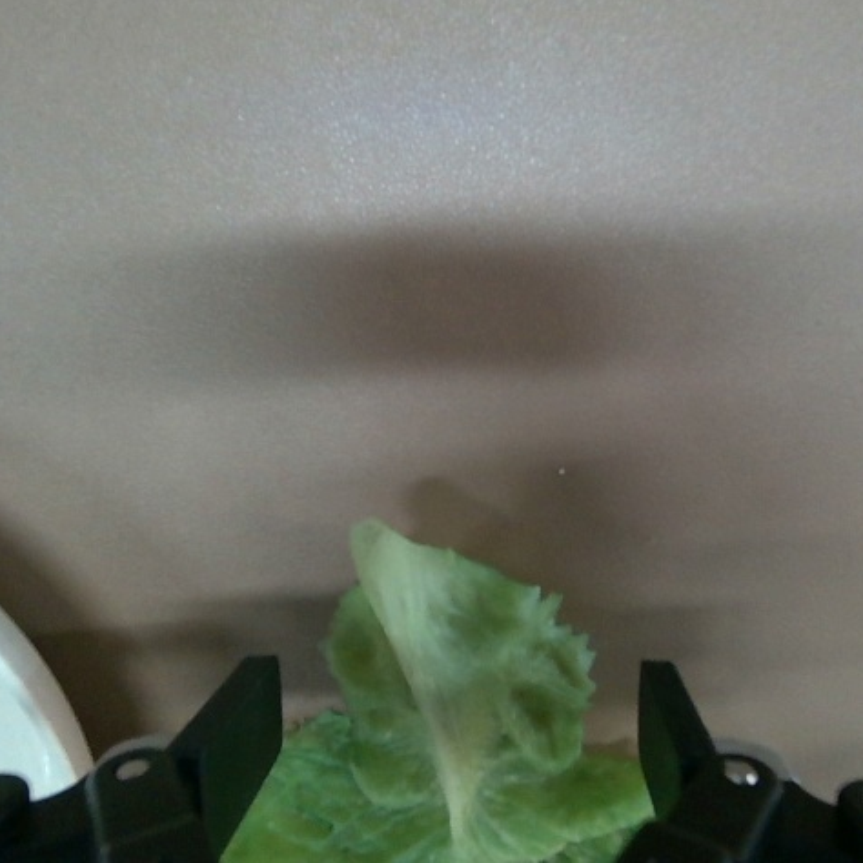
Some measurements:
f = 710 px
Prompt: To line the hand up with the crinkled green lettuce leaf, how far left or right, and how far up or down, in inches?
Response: left 0.1 inches / down 0.5 inches

